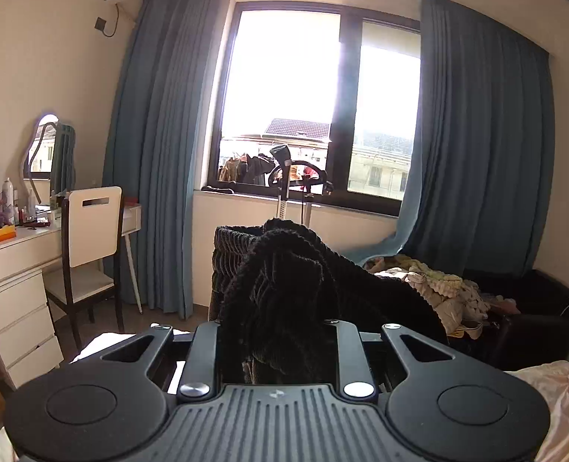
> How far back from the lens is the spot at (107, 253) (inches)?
The camera is 45.6 inches from the spot at (107, 253).
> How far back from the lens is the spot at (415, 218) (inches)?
The camera is 53.1 inches from the spot at (415, 218).
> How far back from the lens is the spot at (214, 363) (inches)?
The camera is 2.7 inches from the spot at (214, 363).
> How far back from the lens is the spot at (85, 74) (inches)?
The camera is 46.5 inches from the spot at (85, 74).
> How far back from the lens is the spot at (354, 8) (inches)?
The camera is 55.2 inches from the spot at (354, 8).
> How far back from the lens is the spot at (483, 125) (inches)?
The camera is 50.0 inches from the spot at (483, 125).
